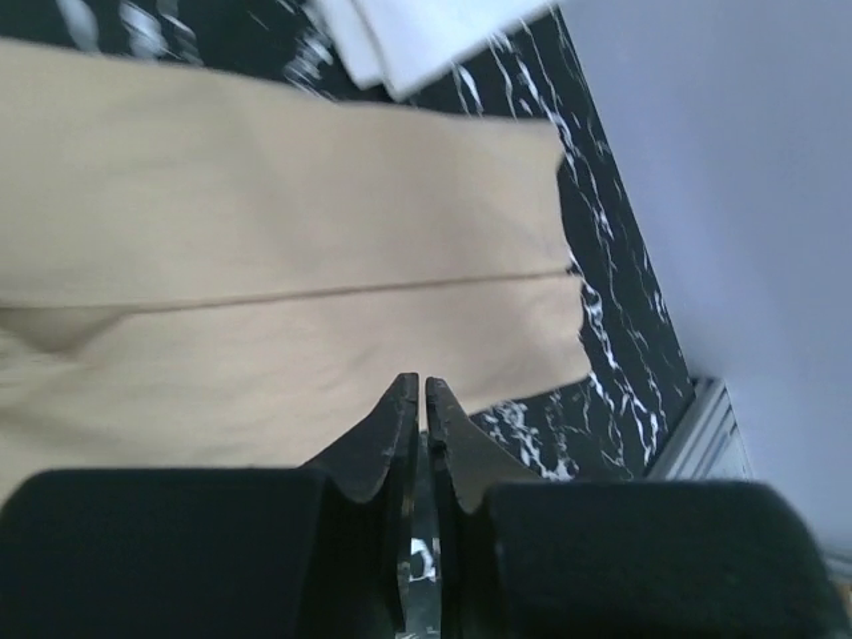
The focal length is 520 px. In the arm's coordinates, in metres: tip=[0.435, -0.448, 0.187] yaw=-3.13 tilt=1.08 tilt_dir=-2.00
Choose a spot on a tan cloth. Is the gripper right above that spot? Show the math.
Tan cloth: at (232, 252)
Where the gripper would land: (226, 372)
Offset right in the picture: about 0.001 m
Offset up in the picture: about 0.065 m
Picture right, in the arm's axes = (cos(yaw), sin(yaw)) = (cos(-3.13), sin(-3.13)) = (-1.000, -0.012)
Picture up, in the arm's axes = (-sin(yaw), cos(yaw)) = (0.012, -1.000)
Move = offset right * picture right + offset up * picture up = 0.001 * (-1.000, -0.012) + 0.065 * (0.012, -1.000) = (0.000, -0.065) m
New position = tip + move = (0.435, -0.448) + (0.000, -0.065) = (0.435, -0.513) m
Distance to move = sqrt(0.000^2 + (-0.065)^2) = 0.065 m
Lined up (within 0.02 m)? 0.065 >= 0.02, so no
